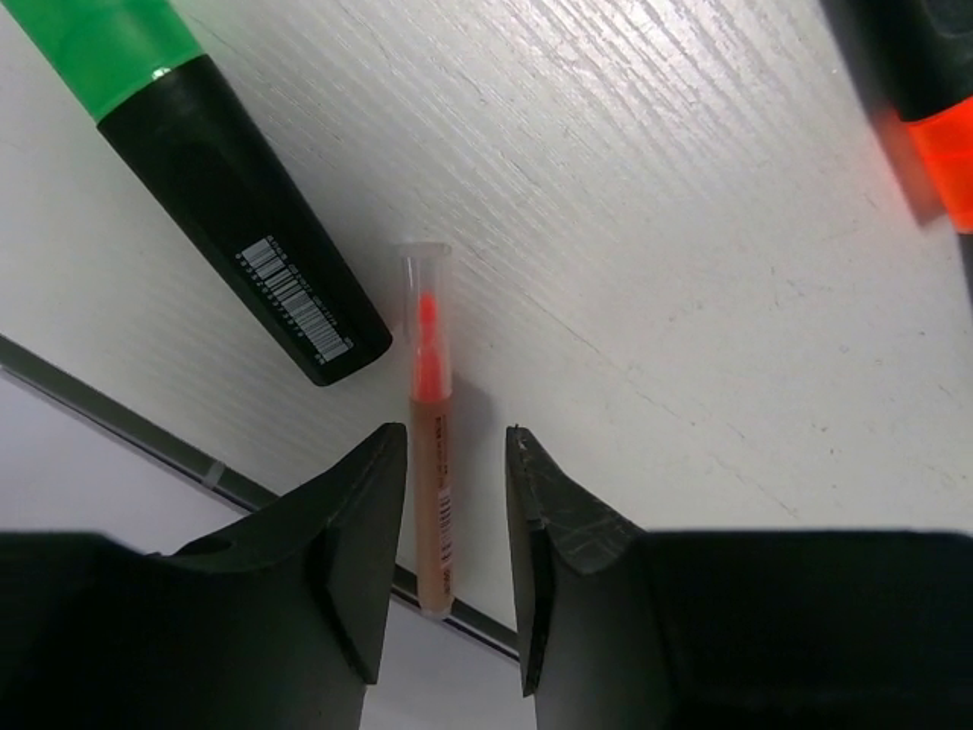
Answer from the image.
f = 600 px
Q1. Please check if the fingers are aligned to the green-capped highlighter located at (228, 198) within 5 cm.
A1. no

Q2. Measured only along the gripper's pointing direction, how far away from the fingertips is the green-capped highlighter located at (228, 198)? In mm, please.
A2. 25 mm

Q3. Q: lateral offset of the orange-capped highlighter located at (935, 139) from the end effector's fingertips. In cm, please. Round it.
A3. right by 11 cm

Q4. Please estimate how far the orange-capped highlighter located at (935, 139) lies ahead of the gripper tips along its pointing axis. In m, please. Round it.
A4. 0.04 m

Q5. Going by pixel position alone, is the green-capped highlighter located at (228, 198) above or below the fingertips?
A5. above

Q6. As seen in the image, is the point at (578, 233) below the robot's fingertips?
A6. no

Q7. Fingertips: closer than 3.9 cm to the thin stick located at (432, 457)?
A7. yes

